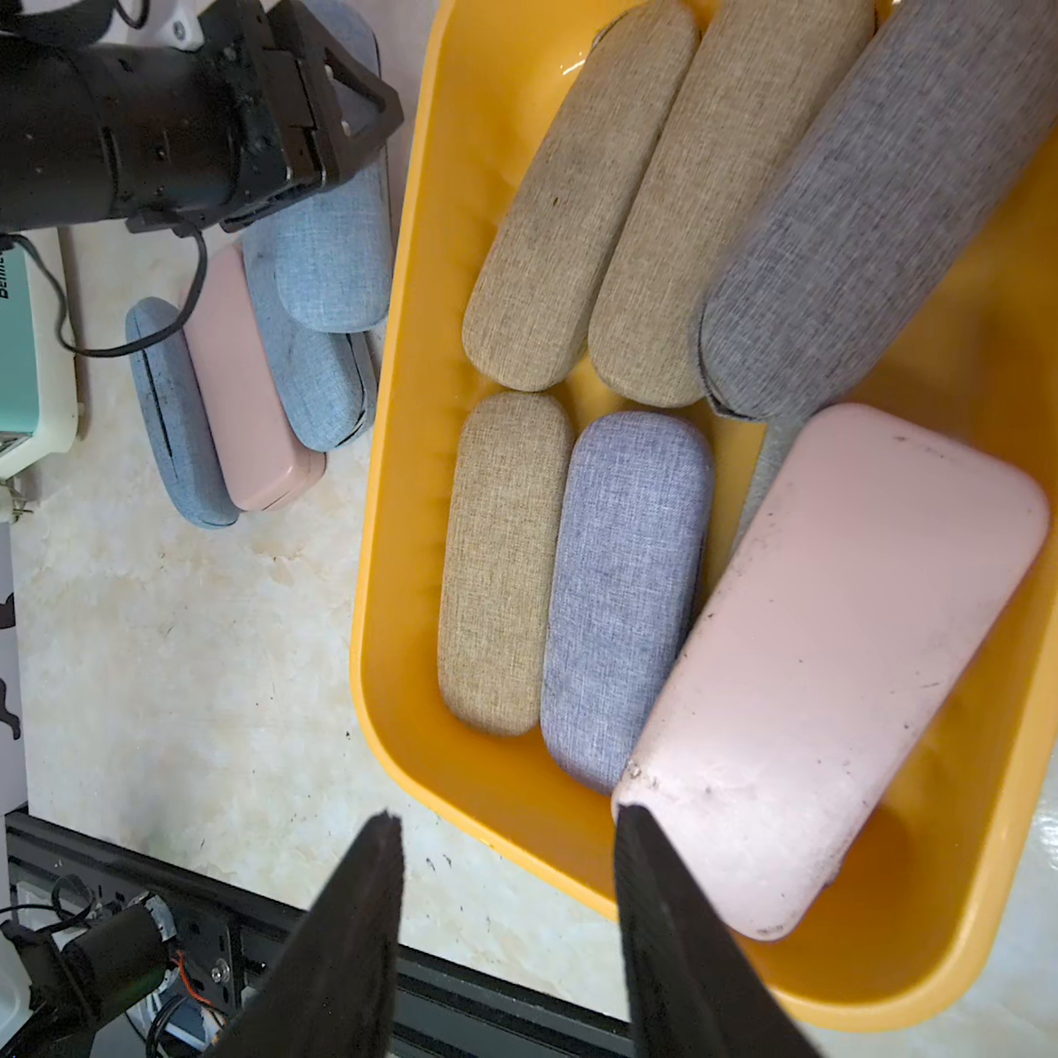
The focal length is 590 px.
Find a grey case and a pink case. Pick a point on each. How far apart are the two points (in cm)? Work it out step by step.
Grey case: at (637, 487), depth ≈ 24.7 cm
Pink case: at (896, 534), depth ≈ 18.3 cm
Gap across the image ≈ 6.8 cm
Depth gap = 24.7 - 18.3 = 6.4 cm
Distance = √(gap across the image² + depth gap²) = √(6.8² + 6.4²) = 9.3 cm
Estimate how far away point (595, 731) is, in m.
0.264
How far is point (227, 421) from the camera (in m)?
0.404
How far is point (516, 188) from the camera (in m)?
0.306
